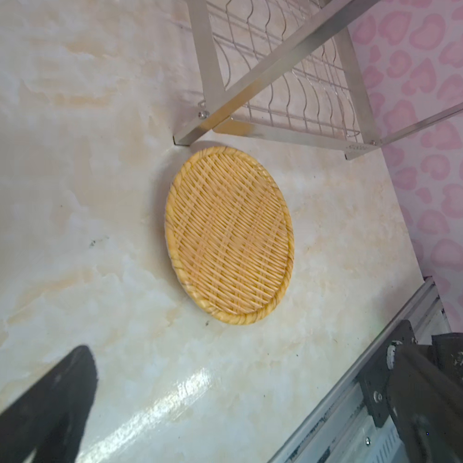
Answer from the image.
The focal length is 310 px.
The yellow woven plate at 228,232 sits 33.9 cm from the camera.
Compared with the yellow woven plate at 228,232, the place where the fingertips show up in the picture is lower.
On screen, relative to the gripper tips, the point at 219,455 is lower.
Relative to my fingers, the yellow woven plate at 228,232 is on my left.
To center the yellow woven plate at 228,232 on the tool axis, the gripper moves 1.5 cm left and 10.8 cm down.
